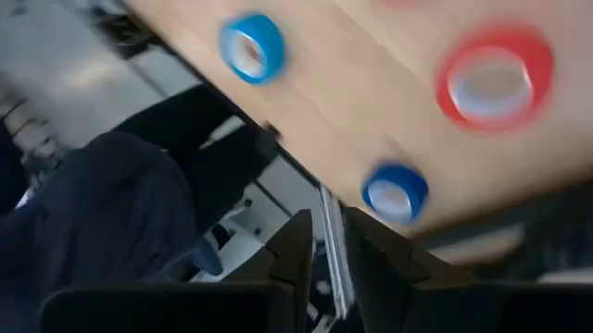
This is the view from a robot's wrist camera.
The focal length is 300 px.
how much farther the blue tape roll at <395, 192> is than the red roll at <495, 78> (inches): 4.3
point <462, 226> depth from viewpoint (inches): 10.9
distance camera to point <400, 55> (inches): 8.9
point <372, 192> camera distance (inches): 11.8
closer one (point <444, 90>, point <510, 231>): point <444, 90>
